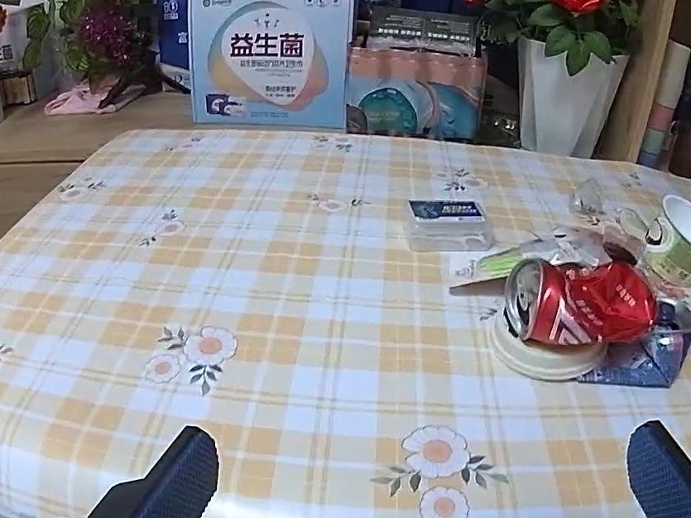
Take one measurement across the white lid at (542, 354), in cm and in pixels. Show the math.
True size ≈ 7.9 cm
Endpoints: (488, 339), (593, 368)
Size in pixels = √((593 − 488)² + (368 − 339)²) = 109 px
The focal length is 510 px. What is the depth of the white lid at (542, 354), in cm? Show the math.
Distance = focal length × true size ÷ size in pixels = 510 × 7.9 ÷ 109 = 37.0 cm
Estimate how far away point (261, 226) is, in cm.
47.3
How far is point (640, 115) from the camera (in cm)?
69.0
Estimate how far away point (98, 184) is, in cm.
51.8
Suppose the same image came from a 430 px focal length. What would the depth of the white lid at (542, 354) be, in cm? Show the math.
Distance = focal length × true size ÷ size in pixels = 430 × 7.9 ÷ 109 = 31.2 cm
